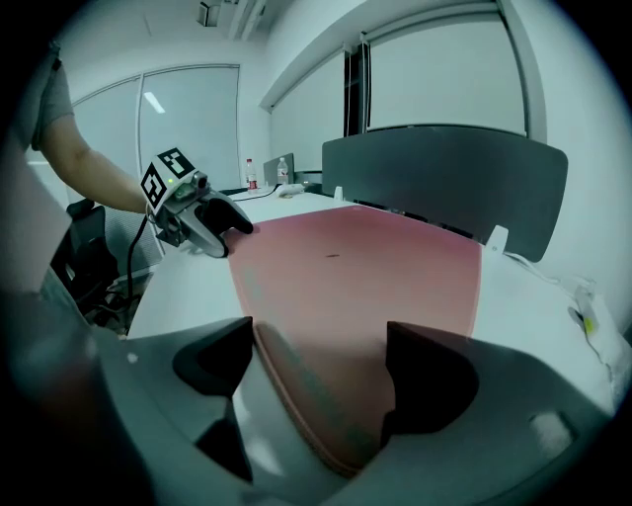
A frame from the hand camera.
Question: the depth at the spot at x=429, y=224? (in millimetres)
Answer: That's 331 mm.

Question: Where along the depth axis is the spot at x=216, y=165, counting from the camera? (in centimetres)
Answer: The spot at x=216, y=165 sits about 132.5 cm away.

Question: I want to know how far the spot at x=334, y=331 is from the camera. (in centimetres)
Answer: The camera is 9.4 cm from the spot at x=334, y=331.

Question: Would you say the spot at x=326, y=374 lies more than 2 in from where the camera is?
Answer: Yes.

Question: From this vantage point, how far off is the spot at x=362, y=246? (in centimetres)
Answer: It's 16.2 cm away.

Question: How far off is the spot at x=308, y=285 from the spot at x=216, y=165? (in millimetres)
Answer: They're about 1915 mm apart.

